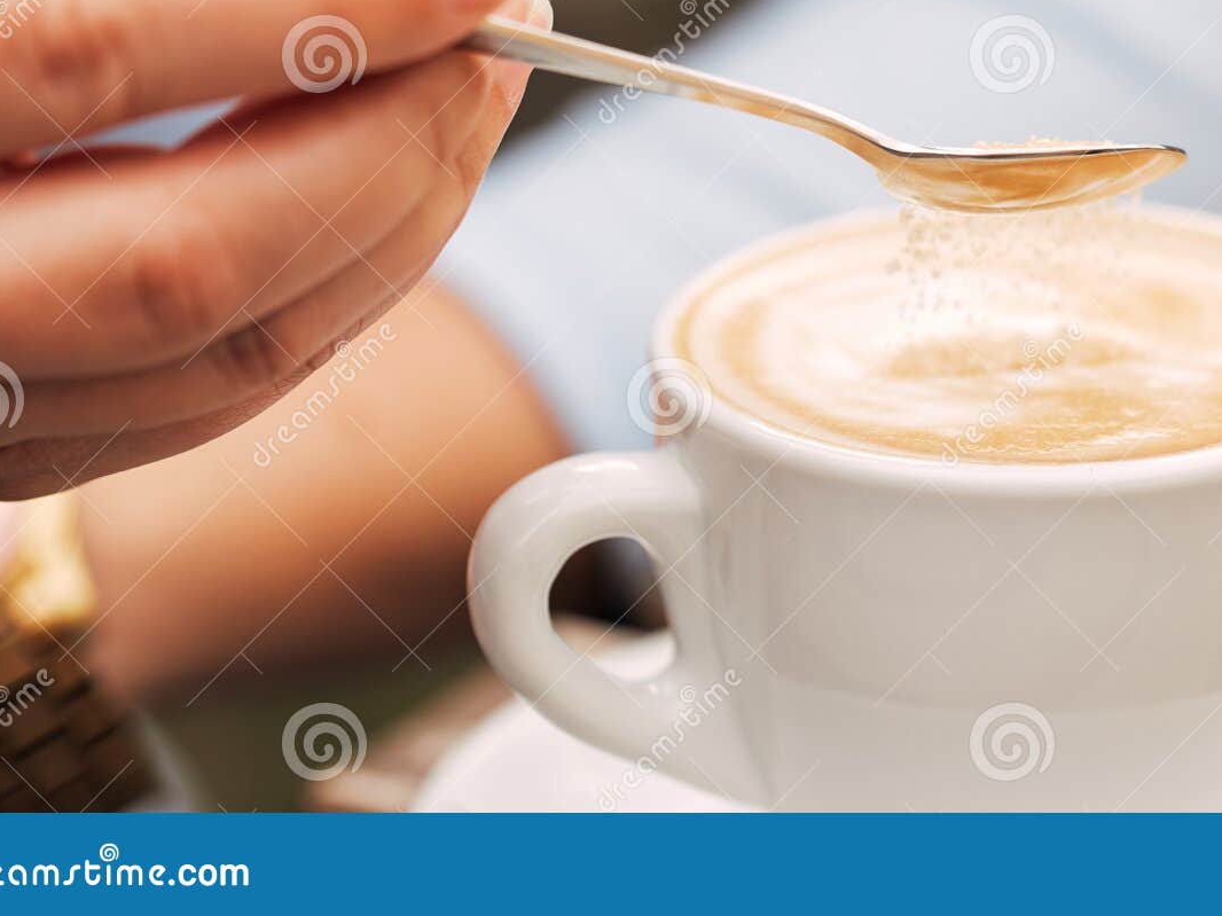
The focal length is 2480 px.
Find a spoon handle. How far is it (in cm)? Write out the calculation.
Position in the image: (655, 76)
Edges: (471, 32), (871, 135)
Apparent size = √((871 - 471)² + (135 - 32)²) = 413 px
Actual size ≈ 4.6 cm
Distance from the camera = focal length × actual size / apparent size = 2480 × 4.6 / 413 = 27.6 cm
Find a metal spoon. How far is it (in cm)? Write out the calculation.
Position in the image: (874, 148)
Edges: (465, 38), (1165, 175)
Apparent size = √((1165 - 465)² + (175 - 38)²) = 713 px
Actual size ≈ 8.9 cm
Distance from the camera = focal length × actual size / apparent size = 2480 × 8.9 / 713 = 31.0 cm
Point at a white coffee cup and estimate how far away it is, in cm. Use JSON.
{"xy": [970, 601], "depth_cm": 28.4}
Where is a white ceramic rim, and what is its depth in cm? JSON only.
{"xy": [1052, 470], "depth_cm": 28.1}
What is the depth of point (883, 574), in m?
0.287
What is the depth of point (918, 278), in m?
0.346
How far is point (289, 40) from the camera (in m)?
0.273
